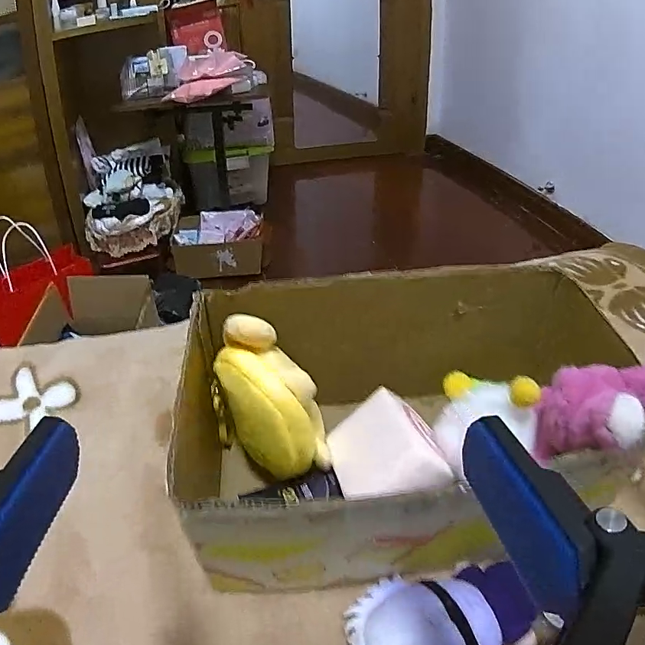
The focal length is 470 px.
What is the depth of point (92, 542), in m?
0.252
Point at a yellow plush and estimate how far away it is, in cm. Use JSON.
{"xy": [271, 393], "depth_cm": 23.5}
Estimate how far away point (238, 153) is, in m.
1.478
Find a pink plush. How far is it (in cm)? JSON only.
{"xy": [598, 407], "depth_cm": 16.3}
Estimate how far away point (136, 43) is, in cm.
124.5
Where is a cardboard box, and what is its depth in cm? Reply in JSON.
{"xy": [394, 330], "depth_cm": 30.0}
